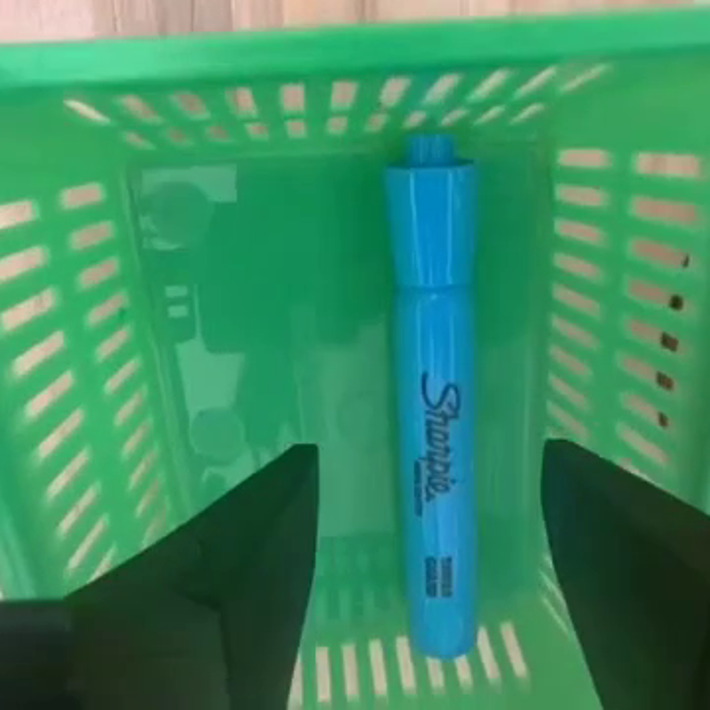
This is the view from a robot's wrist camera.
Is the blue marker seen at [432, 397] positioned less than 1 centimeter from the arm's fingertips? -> no
